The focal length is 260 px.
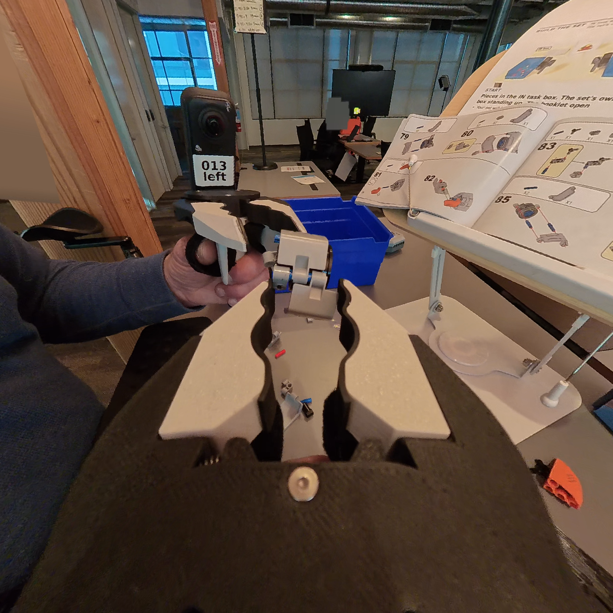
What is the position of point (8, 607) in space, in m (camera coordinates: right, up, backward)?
(-0.191, -0.193, -0.165)

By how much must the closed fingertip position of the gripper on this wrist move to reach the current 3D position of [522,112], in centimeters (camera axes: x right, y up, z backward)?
(20.2, 16.7, -8.9)

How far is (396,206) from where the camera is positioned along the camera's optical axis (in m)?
0.307

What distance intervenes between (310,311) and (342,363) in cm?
6.0

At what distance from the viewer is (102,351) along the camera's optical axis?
1.712m

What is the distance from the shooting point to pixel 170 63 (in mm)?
4666

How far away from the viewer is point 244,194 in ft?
0.823

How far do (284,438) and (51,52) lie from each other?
0.678m

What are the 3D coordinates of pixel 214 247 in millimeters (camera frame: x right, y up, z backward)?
(-74, 47, -206)

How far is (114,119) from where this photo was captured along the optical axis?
10.587 feet

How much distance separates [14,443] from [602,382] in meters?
0.591

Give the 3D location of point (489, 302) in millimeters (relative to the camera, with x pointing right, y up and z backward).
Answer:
(314, 7, -440)

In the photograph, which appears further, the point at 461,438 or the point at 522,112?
the point at 522,112

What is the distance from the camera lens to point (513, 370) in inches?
12.88

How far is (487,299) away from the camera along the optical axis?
1.469ft

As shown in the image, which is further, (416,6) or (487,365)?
(416,6)

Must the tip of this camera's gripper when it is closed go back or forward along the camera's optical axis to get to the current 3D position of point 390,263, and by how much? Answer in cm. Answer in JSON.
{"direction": "forward", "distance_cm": 39.2}

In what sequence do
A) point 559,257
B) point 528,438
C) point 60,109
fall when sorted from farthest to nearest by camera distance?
point 60,109
point 528,438
point 559,257

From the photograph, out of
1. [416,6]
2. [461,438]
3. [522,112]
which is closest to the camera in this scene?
[461,438]

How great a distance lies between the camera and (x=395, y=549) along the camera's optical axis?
42 mm

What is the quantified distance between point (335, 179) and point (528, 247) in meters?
4.916

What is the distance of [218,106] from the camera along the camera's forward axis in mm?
221

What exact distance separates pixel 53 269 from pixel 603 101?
592 mm

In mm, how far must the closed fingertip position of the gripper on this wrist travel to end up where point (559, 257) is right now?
204

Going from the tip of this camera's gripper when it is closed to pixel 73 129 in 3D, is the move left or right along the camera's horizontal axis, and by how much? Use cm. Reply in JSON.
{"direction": "left", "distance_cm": 40.8}
